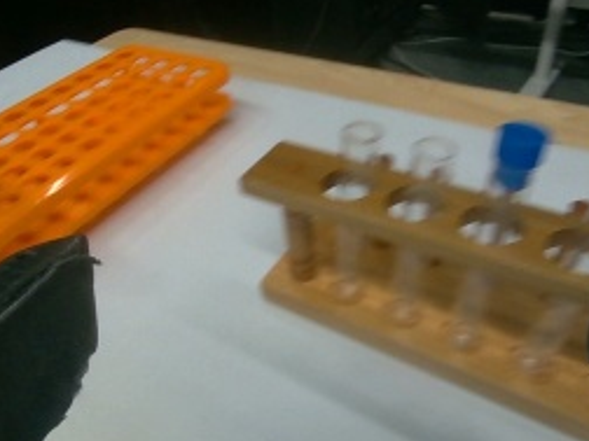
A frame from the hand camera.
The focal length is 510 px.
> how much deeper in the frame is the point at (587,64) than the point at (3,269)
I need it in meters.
The point at (587,64) sits 1.628 m further back.
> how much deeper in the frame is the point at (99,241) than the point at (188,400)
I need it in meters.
The point at (99,241) sits 0.093 m further back.
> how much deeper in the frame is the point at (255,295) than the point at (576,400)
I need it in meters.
The point at (255,295) sits 0.078 m further back.
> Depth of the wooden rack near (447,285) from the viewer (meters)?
That's 0.256 m.
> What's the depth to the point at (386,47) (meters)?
Approximately 1.920 m.
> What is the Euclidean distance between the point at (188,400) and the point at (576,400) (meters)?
My estimate is 0.169 m.
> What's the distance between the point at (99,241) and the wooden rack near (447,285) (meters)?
Close to 0.220 m.
